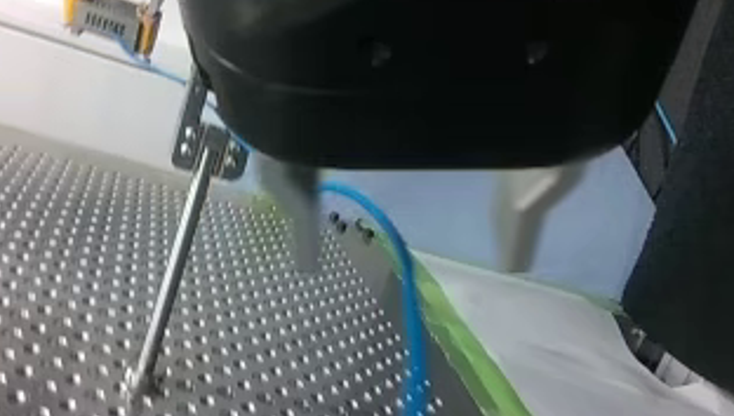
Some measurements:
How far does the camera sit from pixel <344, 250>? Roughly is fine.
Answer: Around 65 cm.
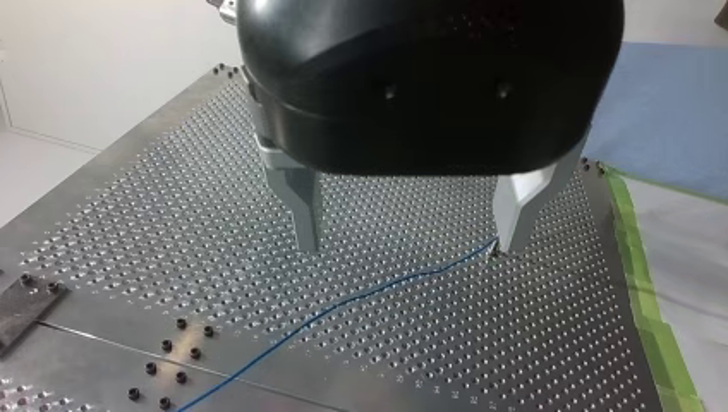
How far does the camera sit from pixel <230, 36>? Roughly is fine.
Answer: Around 154 cm.
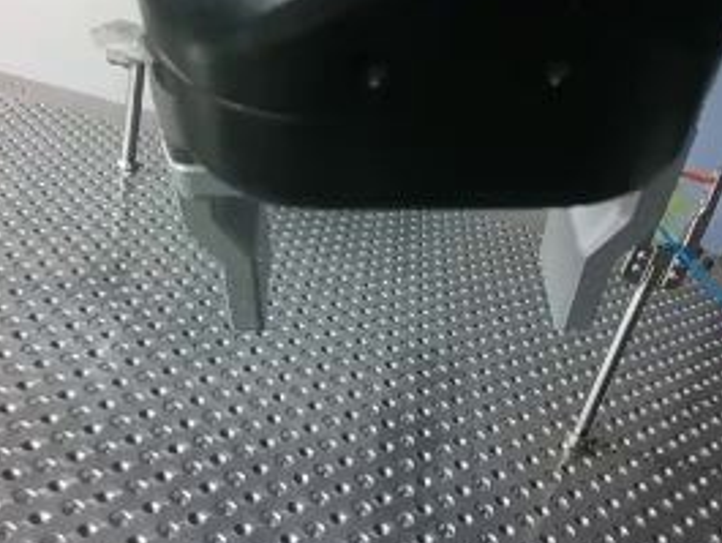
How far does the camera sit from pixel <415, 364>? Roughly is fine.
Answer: Around 50 cm.
